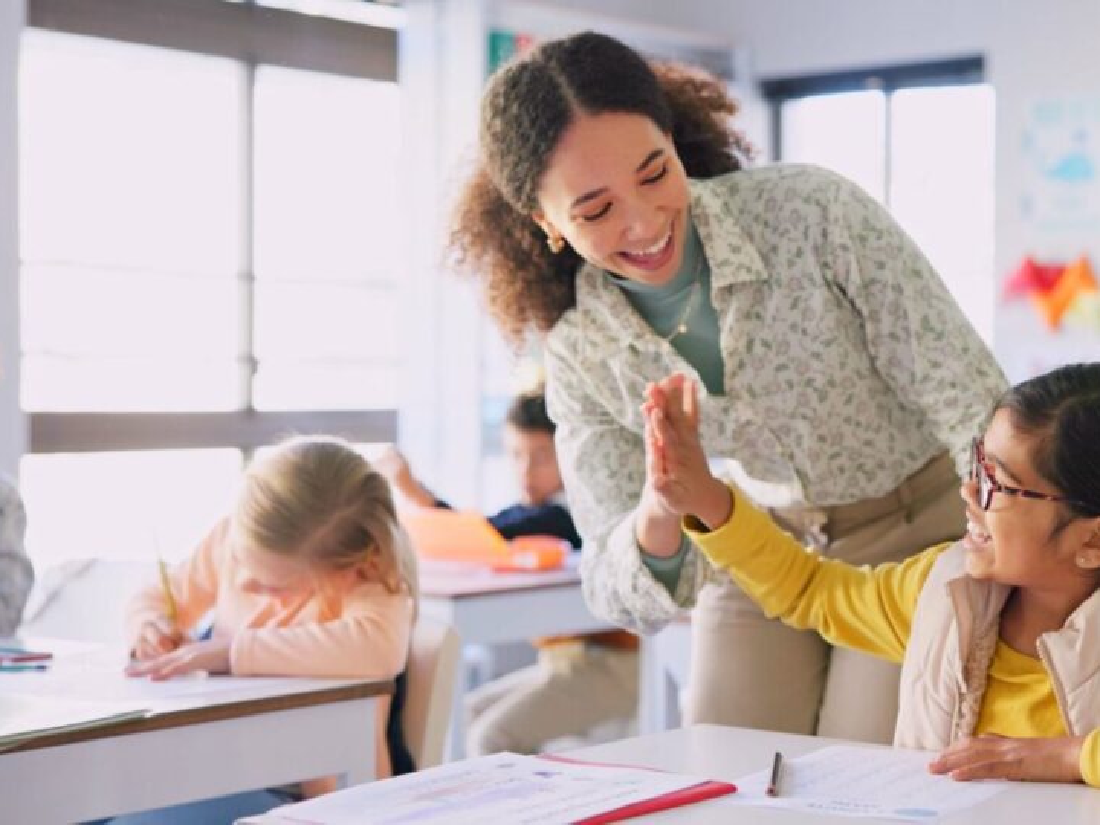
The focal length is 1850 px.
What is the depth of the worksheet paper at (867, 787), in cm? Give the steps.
Opposite edges: (749, 774), (997, 794)
Physical span ≈ 20.8 cm
Span in pixels = √((997 − 749)² + (794 − 774)²) = 249 px
Depth = focal length × physical span / span in pixels = 1850 × 20.8 / 249 = 154.5 cm
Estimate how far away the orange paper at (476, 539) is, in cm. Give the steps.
Opposite edges: (404, 526), (571, 551)
Physical span ≈ 37.0 cm
Span in pixels = √((571 − 404)² + (551 − 526)²) = 169 px
Depth = focal length × physical span / span in pixels = 1850 × 37.0 / 169 = 405.0 cm
